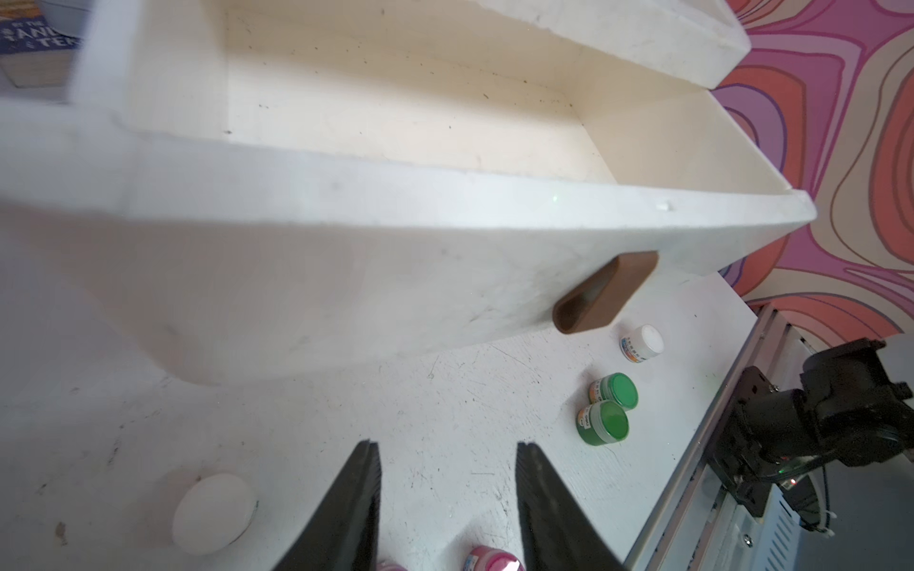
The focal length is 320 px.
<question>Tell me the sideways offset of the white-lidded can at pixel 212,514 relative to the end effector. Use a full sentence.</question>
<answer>Compared with the fingertips, the white-lidded can at pixel 212,514 sits off to the side by 142 millimetres left.</answer>
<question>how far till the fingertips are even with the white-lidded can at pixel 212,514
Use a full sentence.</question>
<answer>For the fingertips to be even with the white-lidded can at pixel 212,514, the arm must advance 45 millimetres.</answer>
